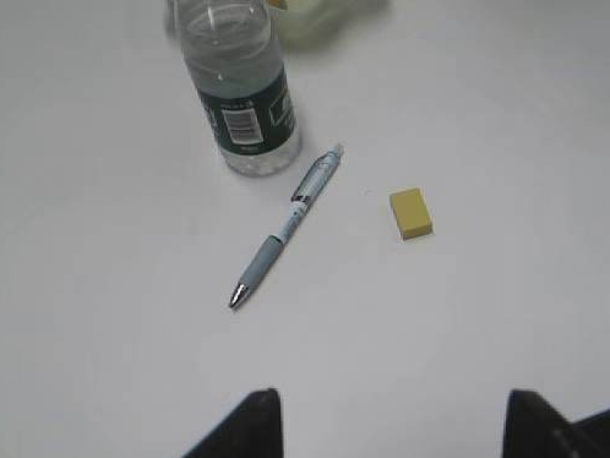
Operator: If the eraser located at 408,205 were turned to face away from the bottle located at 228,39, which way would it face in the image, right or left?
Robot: Right
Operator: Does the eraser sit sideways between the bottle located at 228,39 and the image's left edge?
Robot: No
